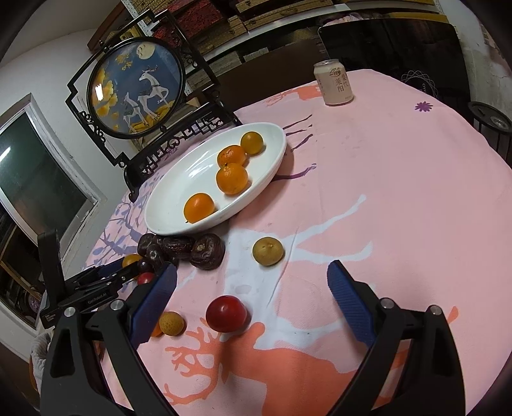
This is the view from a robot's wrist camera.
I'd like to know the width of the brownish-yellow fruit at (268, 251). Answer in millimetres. 26
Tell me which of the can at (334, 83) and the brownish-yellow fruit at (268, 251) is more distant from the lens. can
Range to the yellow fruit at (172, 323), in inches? 5.9
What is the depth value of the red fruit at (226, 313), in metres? 0.128
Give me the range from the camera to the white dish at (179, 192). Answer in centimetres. 34.7
